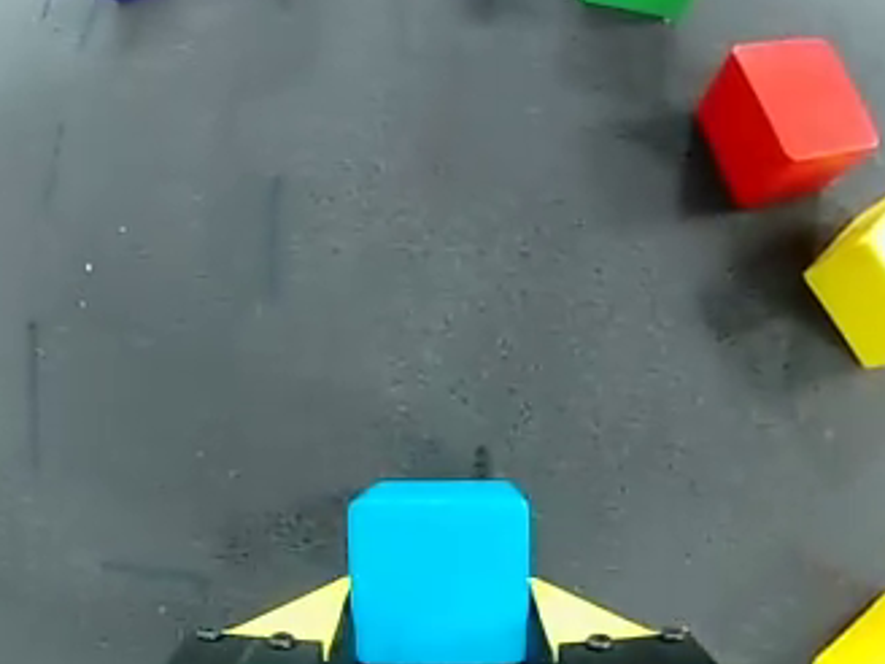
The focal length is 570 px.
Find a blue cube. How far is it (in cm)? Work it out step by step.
Location: (441, 549)
Edge pixels: (349, 573), (530, 573)
Apparent size = 530 - 349 = 181 px
Real size ≈ 3.1 cm
Distance from the camera = focal length × real size / apparent size = 570 × 3.1 / 181 = 9.8 cm
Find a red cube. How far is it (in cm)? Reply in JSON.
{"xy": [781, 114], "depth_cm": 9.6}
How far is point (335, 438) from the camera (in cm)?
13.0
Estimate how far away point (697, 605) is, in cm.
11.8
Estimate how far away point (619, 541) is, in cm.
12.2
